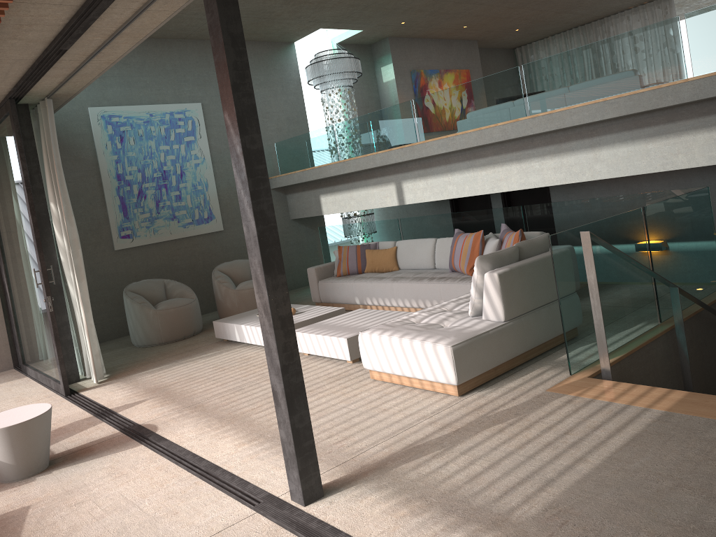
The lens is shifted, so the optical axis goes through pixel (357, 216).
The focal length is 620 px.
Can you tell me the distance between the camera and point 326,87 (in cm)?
1088

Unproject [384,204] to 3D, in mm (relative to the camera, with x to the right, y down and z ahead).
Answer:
(374, -173, 8818)

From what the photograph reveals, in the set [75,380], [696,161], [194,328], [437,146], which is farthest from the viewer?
[194,328]

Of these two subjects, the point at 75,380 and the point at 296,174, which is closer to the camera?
the point at 75,380

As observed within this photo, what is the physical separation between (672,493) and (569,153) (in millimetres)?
4357

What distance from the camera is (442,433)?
3652 millimetres

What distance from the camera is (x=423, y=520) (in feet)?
9.03

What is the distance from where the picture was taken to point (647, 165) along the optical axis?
5.88 meters

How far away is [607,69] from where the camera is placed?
5.95m

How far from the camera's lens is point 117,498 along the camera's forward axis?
3550 millimetres

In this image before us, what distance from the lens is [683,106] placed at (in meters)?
5.55

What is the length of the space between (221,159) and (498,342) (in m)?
6.68

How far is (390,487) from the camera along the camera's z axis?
311 cm

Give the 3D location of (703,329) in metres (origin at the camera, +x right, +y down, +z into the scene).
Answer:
(2.99, 0.98, 5.36)

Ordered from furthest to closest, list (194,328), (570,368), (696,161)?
(194,328), (696,161), (570,368)

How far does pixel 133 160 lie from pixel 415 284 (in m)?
4.78

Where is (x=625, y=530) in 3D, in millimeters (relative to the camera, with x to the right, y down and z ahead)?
(1055, 1237, 2437)

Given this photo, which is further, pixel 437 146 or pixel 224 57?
pixel 437 146

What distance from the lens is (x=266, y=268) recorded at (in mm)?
3014

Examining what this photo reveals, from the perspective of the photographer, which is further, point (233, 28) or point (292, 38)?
point (292, 38)

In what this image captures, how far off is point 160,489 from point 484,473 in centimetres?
187

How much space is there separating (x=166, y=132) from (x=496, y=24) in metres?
6.82

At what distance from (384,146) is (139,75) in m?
3.88
